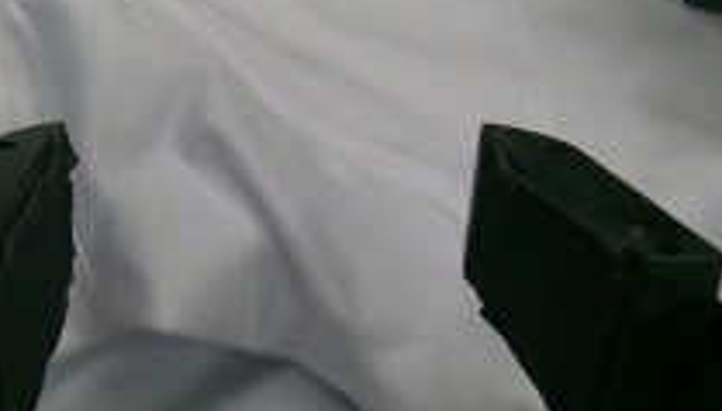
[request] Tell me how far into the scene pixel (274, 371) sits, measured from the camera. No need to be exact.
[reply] 14 centimeters from the camera.
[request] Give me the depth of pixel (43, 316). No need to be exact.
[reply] Looks like 8 centimeters.
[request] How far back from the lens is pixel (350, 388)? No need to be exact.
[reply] Around 14 centimeters.
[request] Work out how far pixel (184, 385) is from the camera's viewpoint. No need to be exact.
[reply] Around 13 centimeters.
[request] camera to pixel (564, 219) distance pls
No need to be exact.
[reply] Its depth is about 9 centimeters.
